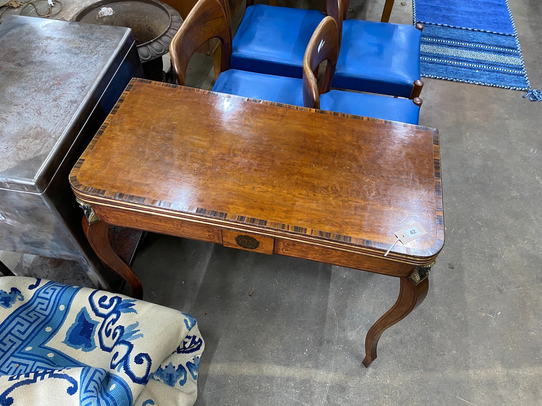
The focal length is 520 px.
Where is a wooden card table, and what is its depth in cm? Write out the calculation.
Position in the image: (265, 184)
Endpoints: (86, 152), (441, 214)
Apparent size = sqrt((441 - 86)**2 + (214 - 152)**2) = 360 px
Physical size ~ 89.9 cm
Depth = focal length * physical size / apparent size = 520 * 89.9 / 360 = 129.9 cm
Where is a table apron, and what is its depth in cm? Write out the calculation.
Position in the image: (263, 240)
Endpoints: (94, 210), (413, 270)
Apparent size = sqrt((413 - 94)**2 + (270 - 210)**2) = 325 px
Physical size ~ 79.3 cm
Depth = focal length * physical size / apparent size = 520 * 79.3 / 325 = 126.9 cm
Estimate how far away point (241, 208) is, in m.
1.212
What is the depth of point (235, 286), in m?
1.843
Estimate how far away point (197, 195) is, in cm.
123.4
